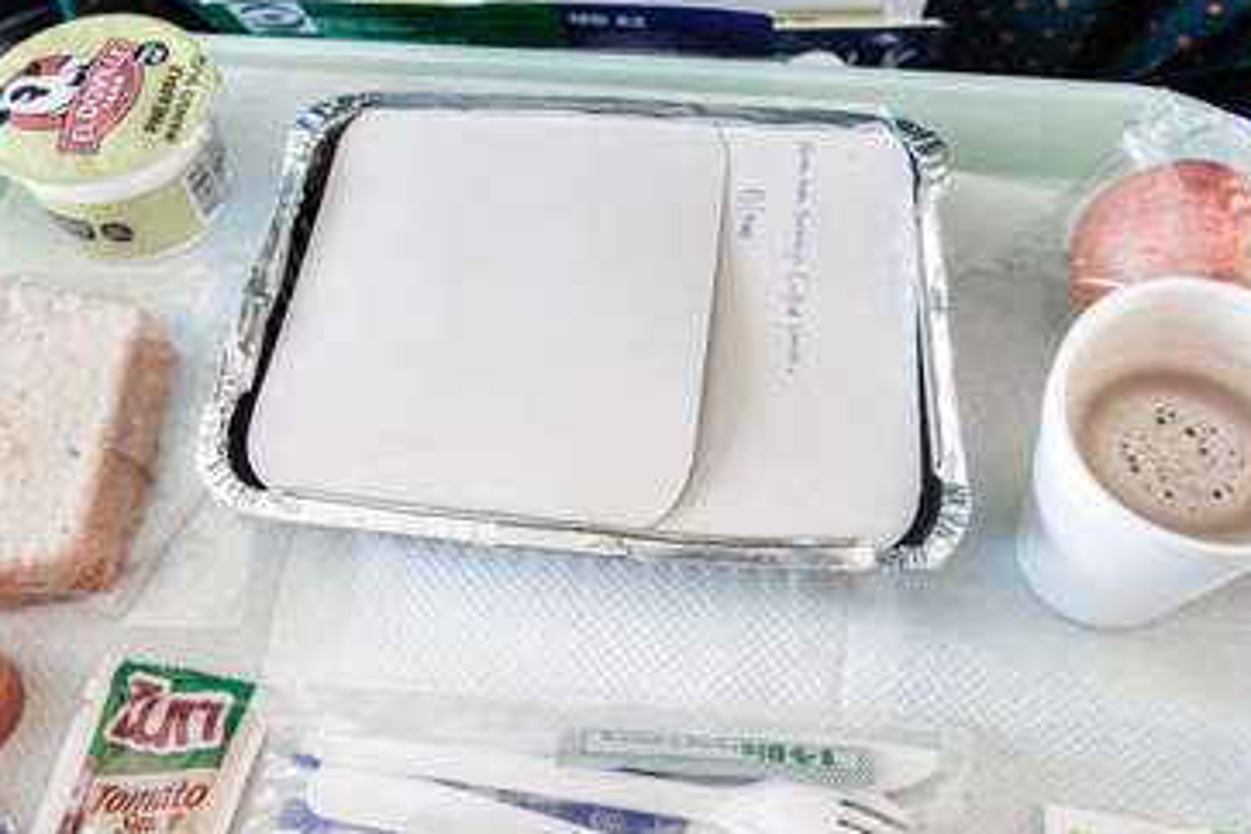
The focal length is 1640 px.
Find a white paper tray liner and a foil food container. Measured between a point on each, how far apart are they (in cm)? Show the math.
White paper tray liner: at (849, 656), depth ≈ 39.9 cm
Foil food container: at (570, 535), depth ≈ 37.9 cm
Offset across the image ≈ 7.3 cm
Depth offset = 39.9 − 37.9 = 2.0 cm
Distance = √(offset across the image² + depth offset²) = √(7.3² + 2.0²) = 7.6 cm
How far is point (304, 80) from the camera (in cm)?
47.6
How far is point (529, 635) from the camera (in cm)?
40.1
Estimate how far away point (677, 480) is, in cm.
38.0
